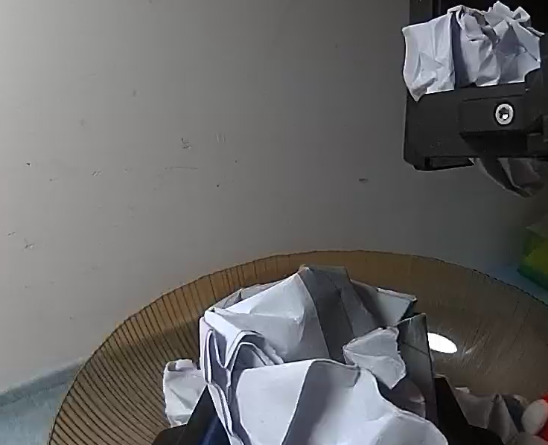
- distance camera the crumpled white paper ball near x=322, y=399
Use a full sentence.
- Looking through the camera, the crumpled white paper ball near x=322, y=399 is about 3.1 inches away.
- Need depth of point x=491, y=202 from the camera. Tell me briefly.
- The photo places point x=491, y=202 at a depth of 14.6 inches.
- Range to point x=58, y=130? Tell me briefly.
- Along the camera's viewing axis, point x=58, y=130 is 8.5 inches out.
